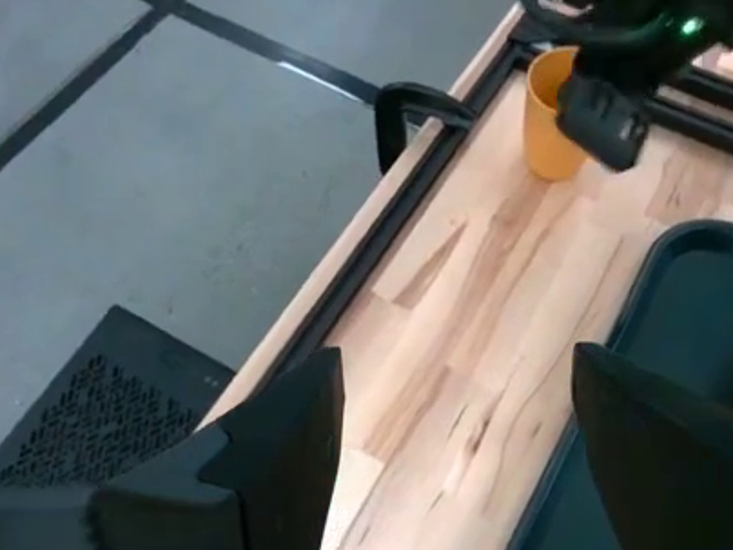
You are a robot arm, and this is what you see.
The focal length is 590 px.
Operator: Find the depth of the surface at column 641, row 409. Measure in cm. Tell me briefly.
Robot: Along the camera's viewing axis, the surface at column 641, row 409 is 7.8 cm out.
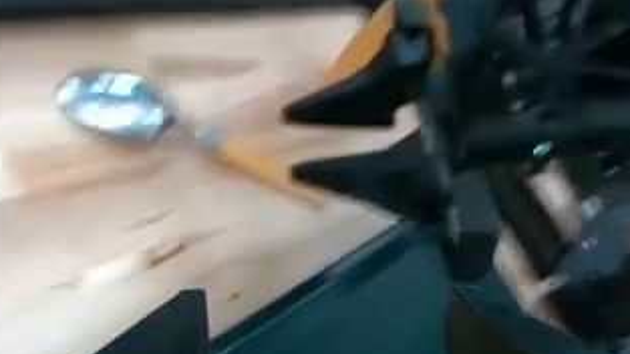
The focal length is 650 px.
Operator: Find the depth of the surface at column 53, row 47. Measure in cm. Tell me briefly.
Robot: Along the camera's viewing axis, the surface at column 53, row 47 is 34.5 cm out.
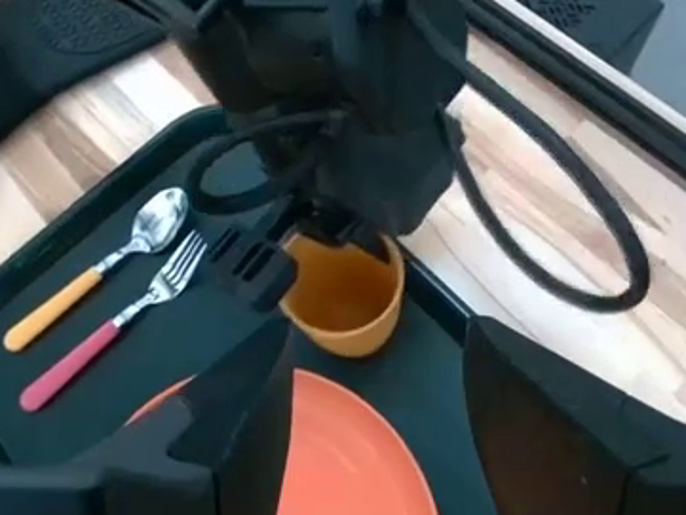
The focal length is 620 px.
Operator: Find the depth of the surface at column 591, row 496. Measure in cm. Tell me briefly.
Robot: Along the camera's viewing axis, the surface at column 591, row 496 is 6.5 cm out.
